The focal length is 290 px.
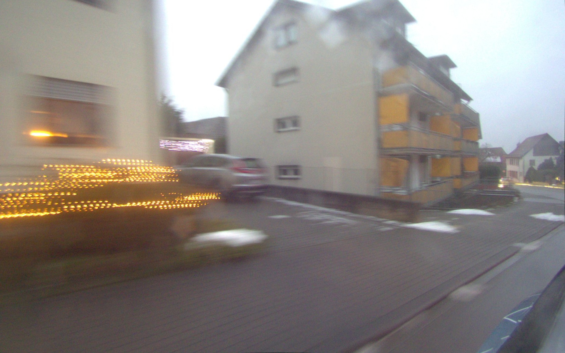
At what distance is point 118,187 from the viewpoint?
3683 mm

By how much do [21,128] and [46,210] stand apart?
3103 millimetres

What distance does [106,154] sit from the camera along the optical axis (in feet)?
20.3

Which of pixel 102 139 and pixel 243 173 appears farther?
pixel 243 173

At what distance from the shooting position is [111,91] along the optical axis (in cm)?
625

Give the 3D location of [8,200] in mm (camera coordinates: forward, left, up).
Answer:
(3310, 3056, -294)

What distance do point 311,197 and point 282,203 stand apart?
118cm

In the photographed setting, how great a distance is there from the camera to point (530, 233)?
24.7 ft

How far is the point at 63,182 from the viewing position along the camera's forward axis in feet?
11.9

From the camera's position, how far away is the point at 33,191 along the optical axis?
3420 mm

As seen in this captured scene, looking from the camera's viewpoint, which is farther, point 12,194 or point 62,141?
point 62,141

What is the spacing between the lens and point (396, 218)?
848 cm

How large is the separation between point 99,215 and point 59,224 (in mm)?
401

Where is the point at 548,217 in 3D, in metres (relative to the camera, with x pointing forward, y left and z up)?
(10.41, -9.62, -1.52)

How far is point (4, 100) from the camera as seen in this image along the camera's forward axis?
5.10m

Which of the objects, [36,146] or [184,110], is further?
[184,110]

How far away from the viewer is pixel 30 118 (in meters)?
5.35

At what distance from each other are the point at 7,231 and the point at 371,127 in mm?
13501

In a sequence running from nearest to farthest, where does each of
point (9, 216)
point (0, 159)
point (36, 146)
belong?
point (9, 216) < point (0, 159) < point (36, 146)

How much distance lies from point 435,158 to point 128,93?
20306 millimetres

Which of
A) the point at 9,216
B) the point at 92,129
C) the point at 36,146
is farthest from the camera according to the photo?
the point at 92,129

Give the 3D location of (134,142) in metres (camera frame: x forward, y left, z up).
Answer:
(6.62, 3.27, 0.68)

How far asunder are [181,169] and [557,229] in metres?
12.5
